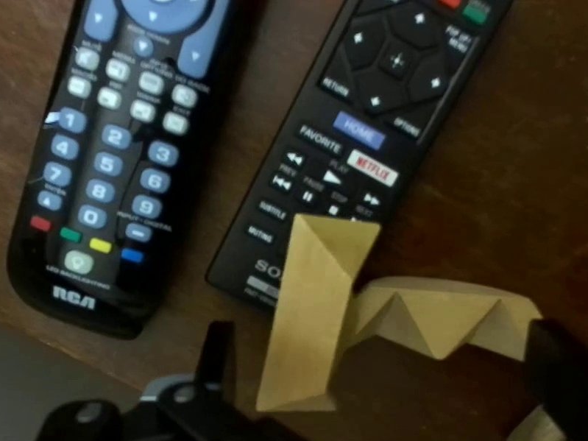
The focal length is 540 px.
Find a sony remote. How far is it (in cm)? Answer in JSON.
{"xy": [358, 147], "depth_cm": 17.0}
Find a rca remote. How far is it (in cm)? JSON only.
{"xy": [110, 147], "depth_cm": 16.1}
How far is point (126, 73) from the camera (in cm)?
15.6
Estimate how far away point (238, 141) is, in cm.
18.6
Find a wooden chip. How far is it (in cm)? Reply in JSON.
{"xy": [311, 316], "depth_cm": 15.9}
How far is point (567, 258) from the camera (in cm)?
19.4
